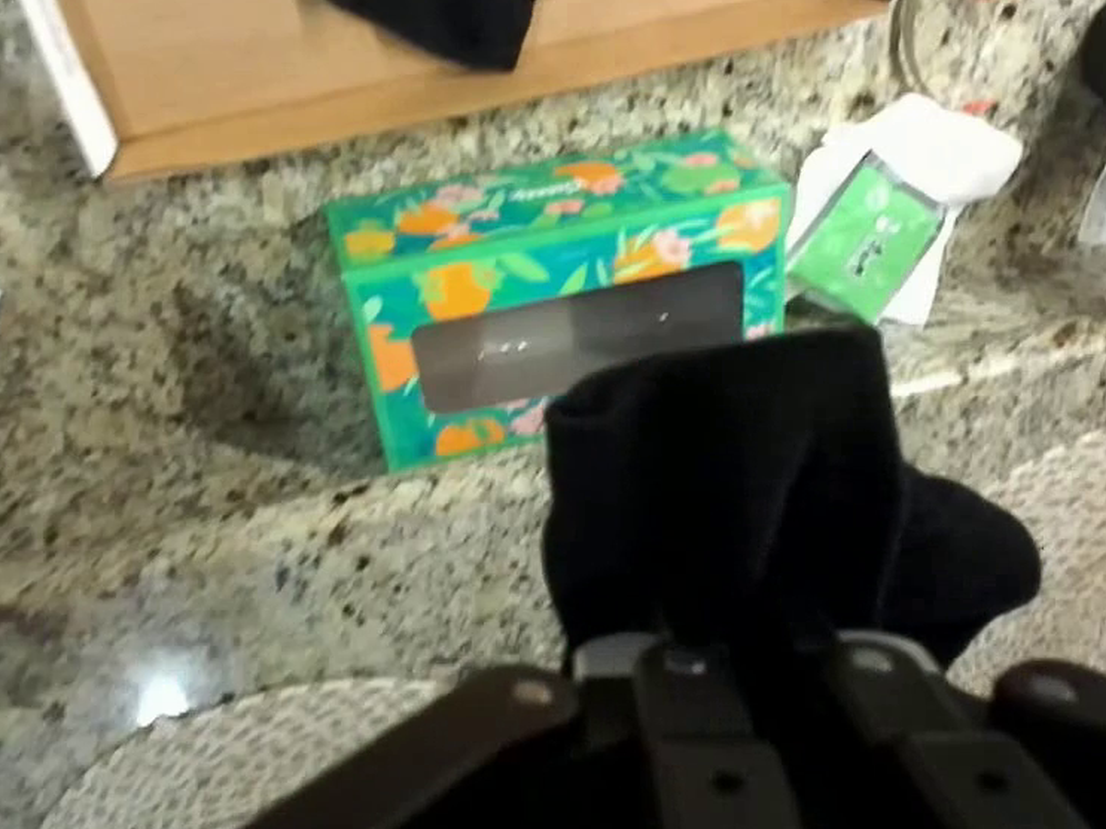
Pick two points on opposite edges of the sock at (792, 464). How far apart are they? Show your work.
Actual span ≈ 4.1 cm
Endpoints: (790, 647), (794, 330)
Span in the image = √((794 − 790)² + (647 − 330)²) = 317 px
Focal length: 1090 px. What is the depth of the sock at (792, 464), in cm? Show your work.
Distance = focal length × actual span / span in the image = 1090 × 4.1 / 317 = 14.1 cm
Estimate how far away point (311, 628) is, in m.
0.613
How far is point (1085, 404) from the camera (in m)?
0.657
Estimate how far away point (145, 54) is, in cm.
51.5
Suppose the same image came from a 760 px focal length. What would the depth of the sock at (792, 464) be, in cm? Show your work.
Distance = focal length × actual span / span in the image = 760 × 4.1 / 317 = 9.8 cm
